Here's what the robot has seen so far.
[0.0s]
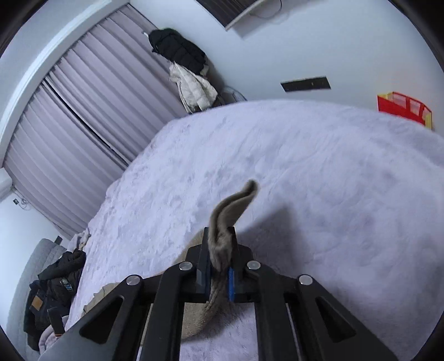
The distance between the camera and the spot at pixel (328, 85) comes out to 70 centimetres.
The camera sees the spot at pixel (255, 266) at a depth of 8 centimetres.
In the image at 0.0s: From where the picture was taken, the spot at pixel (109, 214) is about 81 centimetres away.
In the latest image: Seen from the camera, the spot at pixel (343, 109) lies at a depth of 17 centimetres.
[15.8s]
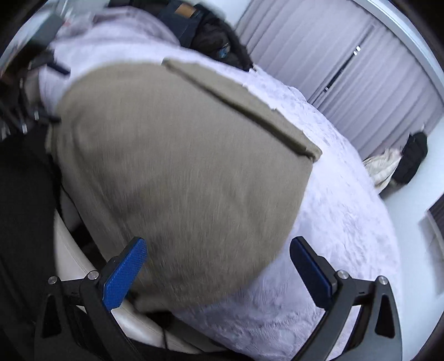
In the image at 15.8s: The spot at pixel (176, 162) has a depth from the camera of 14 centimetres.
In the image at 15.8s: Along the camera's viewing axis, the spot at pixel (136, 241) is 9 centimetres out.
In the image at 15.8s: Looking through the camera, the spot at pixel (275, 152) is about 22 centimetres away.
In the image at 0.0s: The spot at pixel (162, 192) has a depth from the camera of 43 centimetres.
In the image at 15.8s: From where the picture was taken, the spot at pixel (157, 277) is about 11 centimetres away.
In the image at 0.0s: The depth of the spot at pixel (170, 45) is 119 centimetres.
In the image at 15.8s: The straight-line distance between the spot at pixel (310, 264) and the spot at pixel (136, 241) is 10 centimetres.
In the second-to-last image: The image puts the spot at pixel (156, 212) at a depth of 39 centimetres.
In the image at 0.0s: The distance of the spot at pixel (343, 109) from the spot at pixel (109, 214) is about 104 centimetres.
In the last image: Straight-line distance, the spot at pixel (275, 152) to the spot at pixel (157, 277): 20 centimetres.
